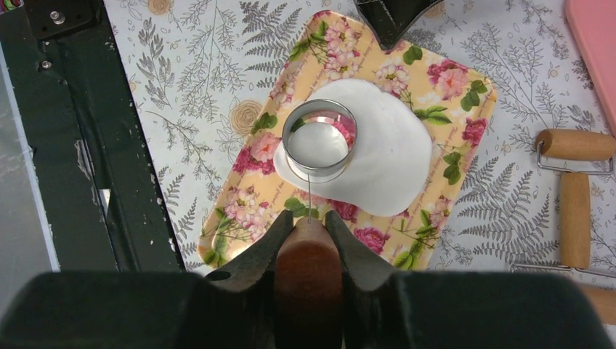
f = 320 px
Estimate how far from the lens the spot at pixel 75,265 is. 324 millimeters.
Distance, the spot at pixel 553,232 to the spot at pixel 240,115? 348 millimeters.
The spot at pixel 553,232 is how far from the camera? 317 millimeters.
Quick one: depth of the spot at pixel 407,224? 318 millimeters.
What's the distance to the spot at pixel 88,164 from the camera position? 336 millimeters.
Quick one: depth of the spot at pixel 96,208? 331 millimeters.
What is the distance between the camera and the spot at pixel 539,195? 322 millimeters.
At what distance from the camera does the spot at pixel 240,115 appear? 342 millimeters.
